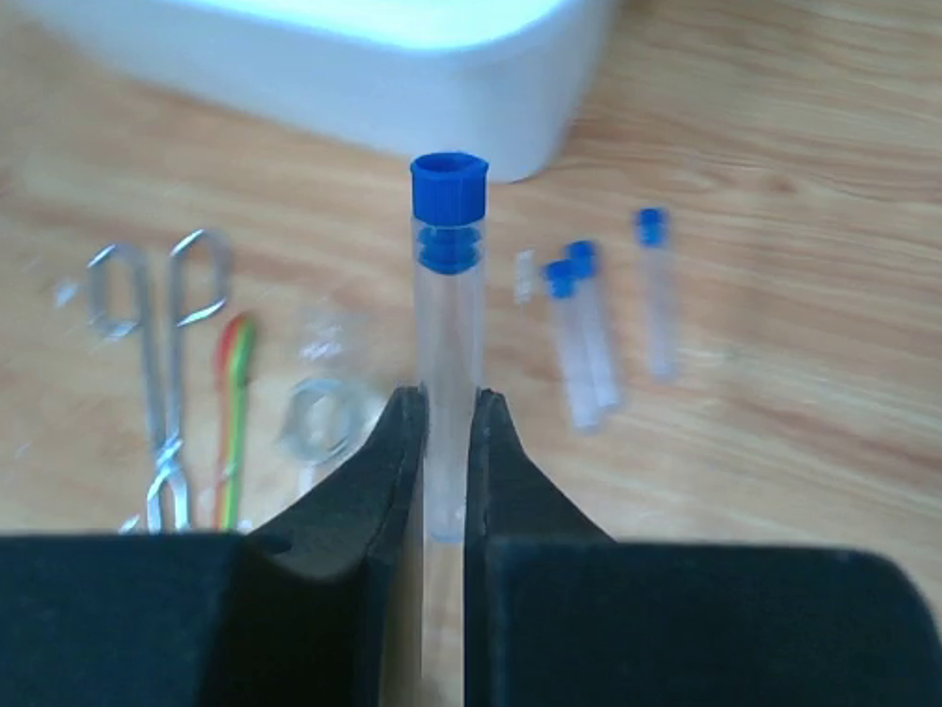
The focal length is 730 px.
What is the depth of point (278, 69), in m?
0.30
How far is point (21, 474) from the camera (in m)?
0.38
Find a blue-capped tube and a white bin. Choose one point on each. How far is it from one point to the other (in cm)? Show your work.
Blue-capped tube: pixel (558, 273), depth ≈ 35.3 cm
White bin: pixel (405, 12), depth ≈ 20.0 cm
Gap across the image ≈ 8.6 cm
Depth gap = 35.3 − 20.0 = 15.3 cm
Distance = √(gap across the image² + depth gap²) = √(8.6² + 15.3²) = 17.6 cm
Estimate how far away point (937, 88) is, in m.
0.35
